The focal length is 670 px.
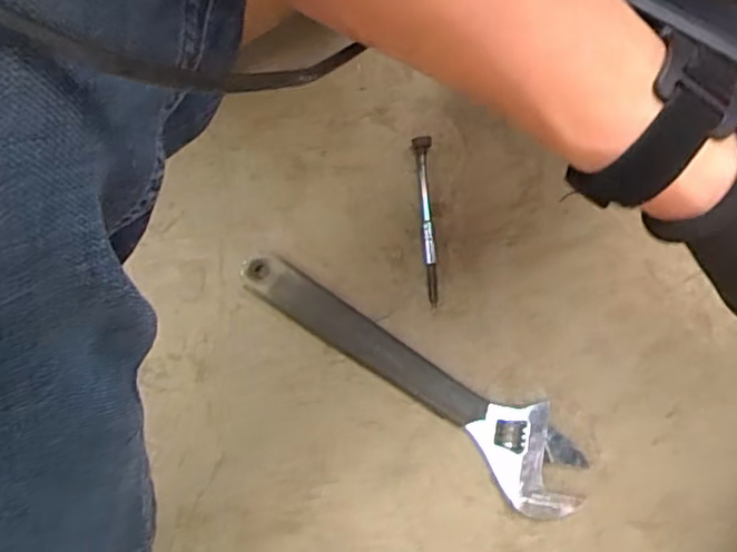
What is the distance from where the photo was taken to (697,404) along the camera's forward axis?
1.631 feet

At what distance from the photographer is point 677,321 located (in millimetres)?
510

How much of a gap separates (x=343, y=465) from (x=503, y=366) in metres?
0.14

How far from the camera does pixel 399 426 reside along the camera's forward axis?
49.7cm

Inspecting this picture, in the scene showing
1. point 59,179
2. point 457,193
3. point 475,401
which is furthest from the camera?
point 457,193

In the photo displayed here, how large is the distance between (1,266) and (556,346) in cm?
44.2

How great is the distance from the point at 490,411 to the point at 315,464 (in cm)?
13.4

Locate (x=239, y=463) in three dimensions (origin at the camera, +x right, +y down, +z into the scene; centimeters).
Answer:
(-9.5, 13.9, 49.5)

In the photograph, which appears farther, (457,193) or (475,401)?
(457,193)

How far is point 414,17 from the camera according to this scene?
22.3 centimetres

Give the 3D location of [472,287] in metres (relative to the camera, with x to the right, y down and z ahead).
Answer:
(0.082, 0.009, 0.523)

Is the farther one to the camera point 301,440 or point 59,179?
point 301,440

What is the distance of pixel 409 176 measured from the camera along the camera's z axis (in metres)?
0.55

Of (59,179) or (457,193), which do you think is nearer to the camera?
(59,179)

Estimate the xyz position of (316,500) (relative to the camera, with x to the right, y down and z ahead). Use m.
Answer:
(-0.038, 0.163, 0.484)

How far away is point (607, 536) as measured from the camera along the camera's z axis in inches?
18.63

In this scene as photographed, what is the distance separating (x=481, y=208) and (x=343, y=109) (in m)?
0.14

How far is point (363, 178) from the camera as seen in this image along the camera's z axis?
0.54 meters

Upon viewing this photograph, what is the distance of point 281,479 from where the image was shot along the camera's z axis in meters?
0.49

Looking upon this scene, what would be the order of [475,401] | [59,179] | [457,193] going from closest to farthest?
[59,179] < [475,401] < [457,193]

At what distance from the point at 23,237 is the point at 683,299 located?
0.49 meters

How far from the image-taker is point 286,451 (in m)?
0.49

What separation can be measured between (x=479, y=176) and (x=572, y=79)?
31.4 cm
